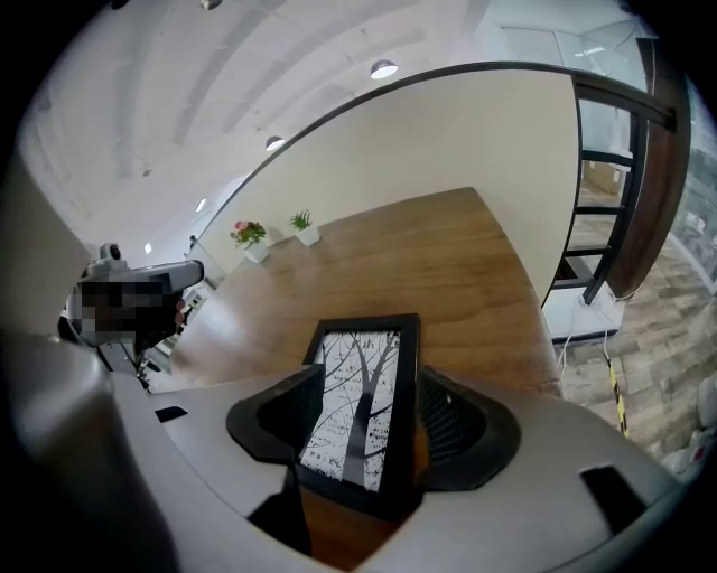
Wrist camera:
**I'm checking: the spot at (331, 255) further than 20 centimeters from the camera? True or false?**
True

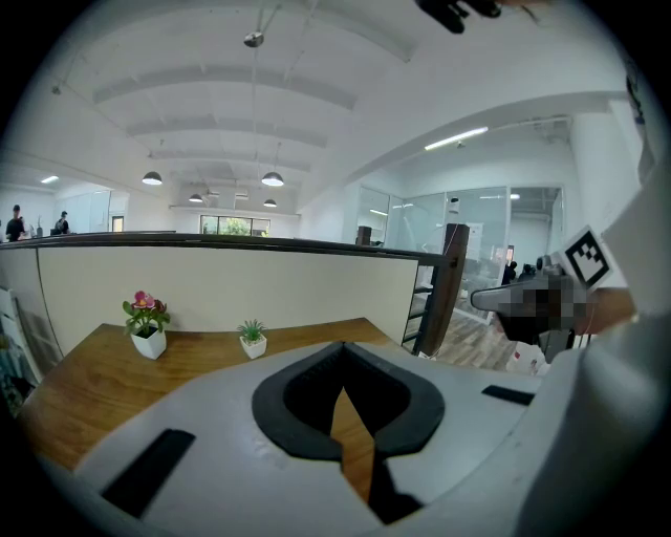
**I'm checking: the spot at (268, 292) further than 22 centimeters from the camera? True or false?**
True

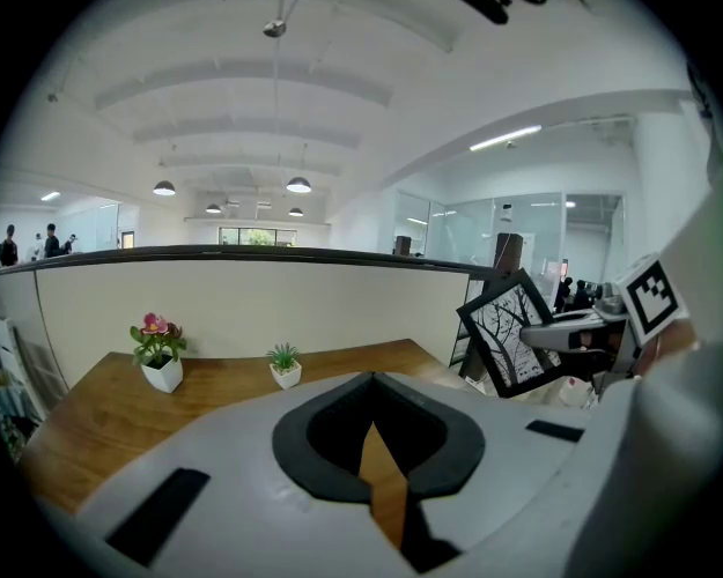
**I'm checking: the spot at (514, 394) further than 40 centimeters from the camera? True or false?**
False

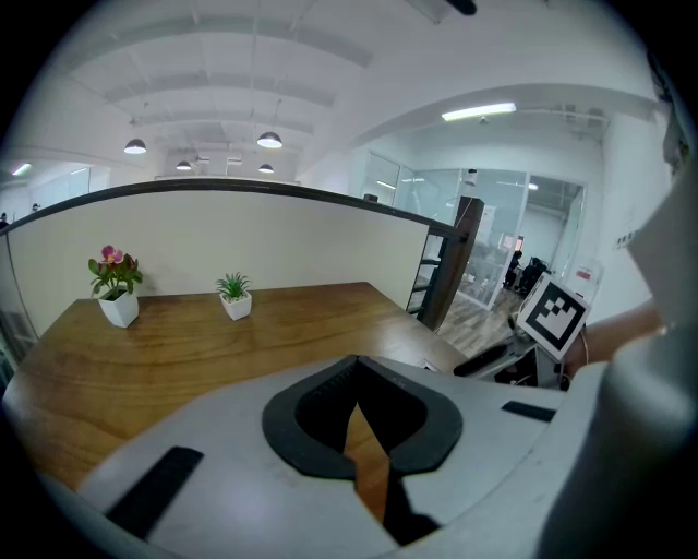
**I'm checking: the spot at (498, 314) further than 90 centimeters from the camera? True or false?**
True

